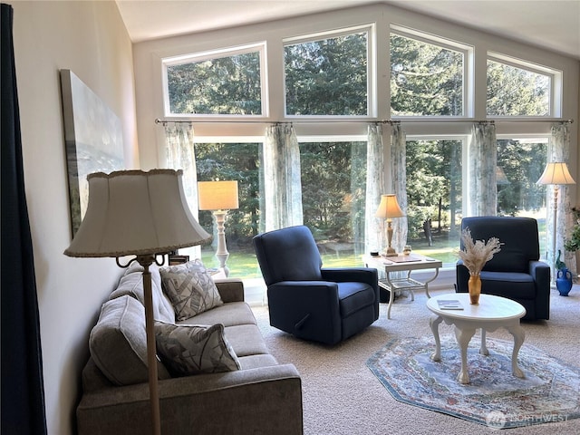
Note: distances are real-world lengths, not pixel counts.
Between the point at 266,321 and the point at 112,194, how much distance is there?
9.89 ft

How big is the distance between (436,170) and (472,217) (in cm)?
92

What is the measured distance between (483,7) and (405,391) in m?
3.91

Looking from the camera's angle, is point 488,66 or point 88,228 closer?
point 88,228

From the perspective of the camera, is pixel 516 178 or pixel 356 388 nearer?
pixel 356 388

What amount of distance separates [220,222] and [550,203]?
4.24m

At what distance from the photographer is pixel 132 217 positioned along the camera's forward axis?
51.1 inches

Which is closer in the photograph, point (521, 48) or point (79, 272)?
point (79, 272)

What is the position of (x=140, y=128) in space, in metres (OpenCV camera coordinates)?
(-1.58, -0.94, 4.39)

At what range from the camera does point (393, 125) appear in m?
4.88

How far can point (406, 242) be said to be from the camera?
16.5 ft

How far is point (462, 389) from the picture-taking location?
268cm

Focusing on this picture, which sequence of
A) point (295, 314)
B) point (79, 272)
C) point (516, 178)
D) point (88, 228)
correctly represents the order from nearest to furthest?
point (88, 228) → point (79, 272) → point (295, 314) → point (516, 178)

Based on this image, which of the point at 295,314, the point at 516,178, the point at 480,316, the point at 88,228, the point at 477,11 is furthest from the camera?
the point at 516,178

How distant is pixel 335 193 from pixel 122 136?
255 cm

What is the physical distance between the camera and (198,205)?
4.47m

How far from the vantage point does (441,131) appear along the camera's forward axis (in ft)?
16.8

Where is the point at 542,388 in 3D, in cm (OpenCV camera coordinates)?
(162, 110, 267)

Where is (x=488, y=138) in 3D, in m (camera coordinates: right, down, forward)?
(2.43, -0.97, 5.09)

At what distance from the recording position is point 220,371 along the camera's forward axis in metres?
1.77

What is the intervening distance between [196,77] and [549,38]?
412 centimetres

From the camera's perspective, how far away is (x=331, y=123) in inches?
189

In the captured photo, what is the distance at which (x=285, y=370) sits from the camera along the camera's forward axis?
177cm
